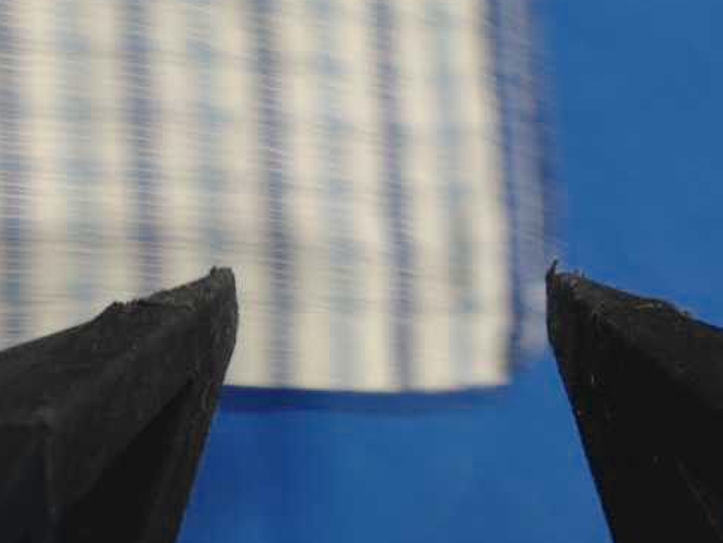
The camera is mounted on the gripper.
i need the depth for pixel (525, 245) Estimated at 22 centimetres.
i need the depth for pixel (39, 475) Estimated at 8 centimetres.
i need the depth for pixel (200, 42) Estimated at 20 centimetres.
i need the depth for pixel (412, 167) Estimated at 21 centimetres.
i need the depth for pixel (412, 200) Estimated at 21 centimetres.
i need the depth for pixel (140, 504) Estimated at 12 centimetres.
